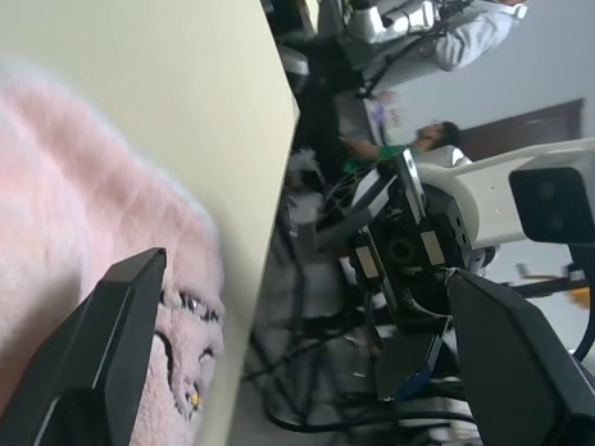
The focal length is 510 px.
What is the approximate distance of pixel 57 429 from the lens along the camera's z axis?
0.232 feet

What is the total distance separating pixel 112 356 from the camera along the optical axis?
0.080 m

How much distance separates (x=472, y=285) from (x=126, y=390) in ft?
0.249

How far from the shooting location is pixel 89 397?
0.075 metres

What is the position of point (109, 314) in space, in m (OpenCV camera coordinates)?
(-0.034, 0.017, 0.089)

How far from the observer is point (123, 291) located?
0.095m

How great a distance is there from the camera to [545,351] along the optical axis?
0.290ft

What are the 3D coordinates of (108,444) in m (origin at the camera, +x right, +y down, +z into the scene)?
(-0.032, 0.037, 0.082)

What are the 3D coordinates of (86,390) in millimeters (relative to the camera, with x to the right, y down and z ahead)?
(-32, 25, 74)

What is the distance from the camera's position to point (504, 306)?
0.100 meters

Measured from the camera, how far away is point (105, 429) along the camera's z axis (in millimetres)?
80

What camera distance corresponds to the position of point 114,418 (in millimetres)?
82

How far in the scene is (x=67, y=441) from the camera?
0.074 meters
